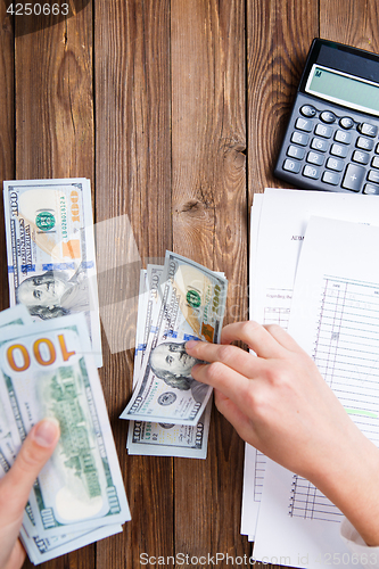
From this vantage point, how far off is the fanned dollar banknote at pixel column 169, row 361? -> Looks like 393 millimetres.
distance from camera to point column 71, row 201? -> The camera is 407 millimetres from point column 71, row 201.
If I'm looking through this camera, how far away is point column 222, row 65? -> Roughly 414 millimetres from the viewpoint.
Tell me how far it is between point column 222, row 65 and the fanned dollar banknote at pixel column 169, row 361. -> Looks like 255 millimetres.
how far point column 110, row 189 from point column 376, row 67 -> Straight line: 244 millimetres.
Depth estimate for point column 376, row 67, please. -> Approximately 403 millimetres.
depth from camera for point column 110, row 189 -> Looks like 411 millimetres.
